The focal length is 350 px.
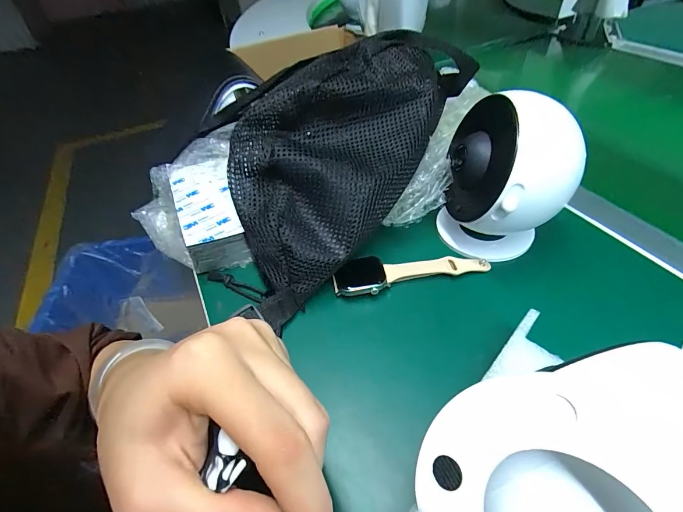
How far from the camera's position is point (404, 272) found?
0.29m

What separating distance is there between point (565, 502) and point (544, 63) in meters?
0.99

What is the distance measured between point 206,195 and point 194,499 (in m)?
0.28

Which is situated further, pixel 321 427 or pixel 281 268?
pixel 281 268

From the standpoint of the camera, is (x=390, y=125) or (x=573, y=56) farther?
(x=573, y=56)

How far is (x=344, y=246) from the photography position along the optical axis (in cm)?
26.8

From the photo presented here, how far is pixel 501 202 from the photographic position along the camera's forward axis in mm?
242

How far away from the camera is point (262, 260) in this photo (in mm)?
264

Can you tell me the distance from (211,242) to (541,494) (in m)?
0.27

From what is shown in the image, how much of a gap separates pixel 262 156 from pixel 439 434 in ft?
0.68

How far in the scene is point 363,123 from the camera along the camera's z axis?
290 mm

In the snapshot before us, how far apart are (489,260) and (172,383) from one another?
270 mm

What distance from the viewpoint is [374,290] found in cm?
28.0

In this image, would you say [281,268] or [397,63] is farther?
[397,63]

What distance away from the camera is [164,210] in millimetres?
346

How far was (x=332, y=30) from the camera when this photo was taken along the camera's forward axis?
527mm

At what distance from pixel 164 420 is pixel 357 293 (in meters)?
0.19

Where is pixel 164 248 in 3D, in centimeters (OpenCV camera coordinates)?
(-16.7, -0.7, 33.0)

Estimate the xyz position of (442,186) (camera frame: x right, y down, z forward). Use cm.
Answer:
(8.7, -6.0, 30.1)

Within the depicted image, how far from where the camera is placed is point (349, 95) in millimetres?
275

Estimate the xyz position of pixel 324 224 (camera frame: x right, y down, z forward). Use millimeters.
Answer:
(-13, -24, 267)

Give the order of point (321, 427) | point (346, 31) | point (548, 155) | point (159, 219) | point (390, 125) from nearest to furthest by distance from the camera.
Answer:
point (321, 427) < point (548, 155) < point (390, 125) < point (159, 219) < point (346, 31)

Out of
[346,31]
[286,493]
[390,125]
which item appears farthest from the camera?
[346,31]
